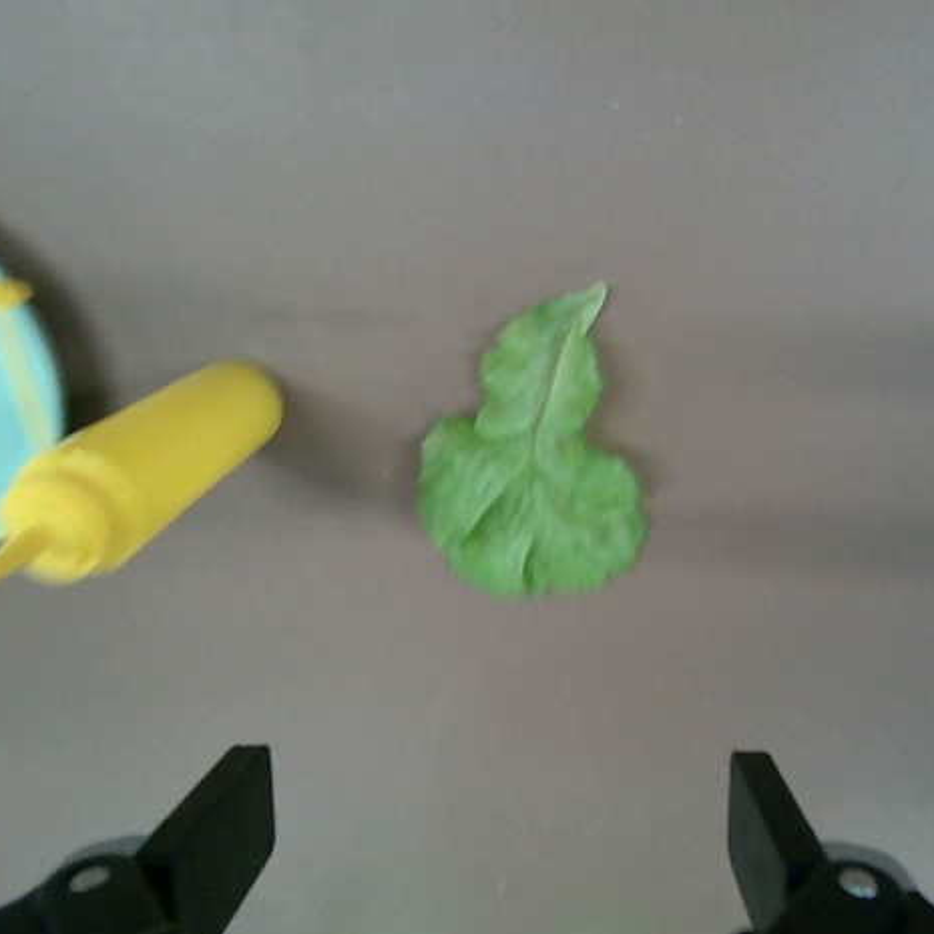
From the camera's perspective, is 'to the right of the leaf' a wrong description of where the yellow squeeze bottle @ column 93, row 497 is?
yes
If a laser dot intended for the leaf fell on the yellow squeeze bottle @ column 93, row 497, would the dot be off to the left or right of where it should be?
left
